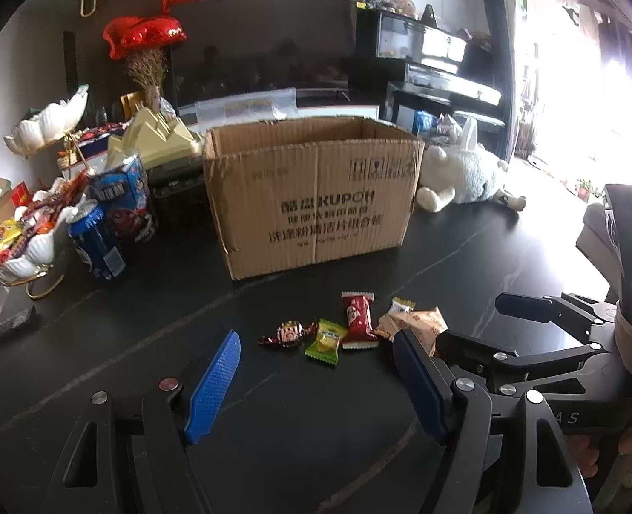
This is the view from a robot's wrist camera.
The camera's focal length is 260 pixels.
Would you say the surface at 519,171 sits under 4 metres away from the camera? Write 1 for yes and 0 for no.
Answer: 1
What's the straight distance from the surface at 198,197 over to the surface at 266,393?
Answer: ~0.316 metres
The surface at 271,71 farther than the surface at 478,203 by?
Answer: ~0.851 metres
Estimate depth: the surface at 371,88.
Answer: ~1.493 metres
